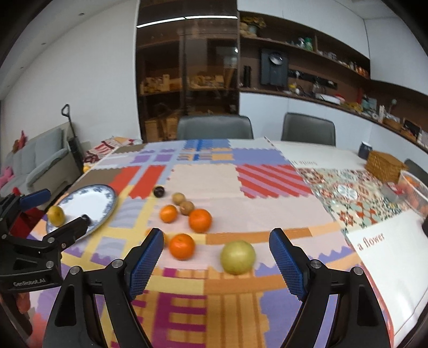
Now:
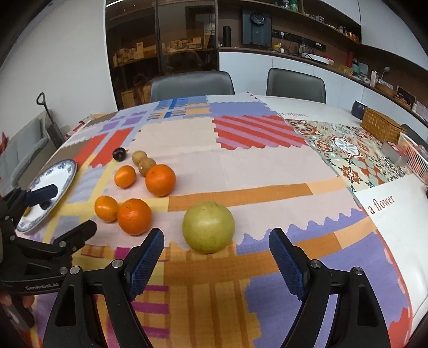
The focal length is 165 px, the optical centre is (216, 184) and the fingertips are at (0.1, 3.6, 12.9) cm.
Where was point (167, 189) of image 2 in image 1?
[205, 228]
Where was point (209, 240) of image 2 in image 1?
[239, 265]
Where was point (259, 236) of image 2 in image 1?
[270, 265]
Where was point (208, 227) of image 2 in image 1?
[239, 257]
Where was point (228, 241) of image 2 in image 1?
[250, 267]
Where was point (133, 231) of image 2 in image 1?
[182, 257]
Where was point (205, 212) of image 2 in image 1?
[238, 247]
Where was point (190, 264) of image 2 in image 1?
[222, 281]
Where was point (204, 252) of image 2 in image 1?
[233, 274]
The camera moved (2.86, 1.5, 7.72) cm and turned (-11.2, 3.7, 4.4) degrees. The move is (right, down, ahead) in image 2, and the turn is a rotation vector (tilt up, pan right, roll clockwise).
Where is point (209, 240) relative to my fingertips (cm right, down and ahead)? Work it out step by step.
Same point in image 1: (239, 265)
Lens distortion: too large to triangulate
Depth ≈ 13.1 cm
Right of the camera ≈ -0.6 cm
Down from the camera ≈ 4.6 cm
From the fingertips = (right, down, depth) - fingertips = (-0.6, 4.6, 13.1) - (0.1, 3.6, 12.9) = (-0.7, 1.0, 0.2) cm
Would closing now pinch that exact spot? yes
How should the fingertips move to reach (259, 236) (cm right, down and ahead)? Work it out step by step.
Same point in image 1: (270, 265)
Lens distortion: too large to triangulate
Depth ≈ 16.2 cm
Right of the camera ≈ 4.4 cm
Down from the camera ≈ 5.4 cm
From the fingertips = (right, down, depth) - fingertips = (4.4, 5.4, 16.2) - (0.1, 3.6, 12.9) = (4.3, 1.8, 3.3) cm
Would closing now pinch that exact spot? no
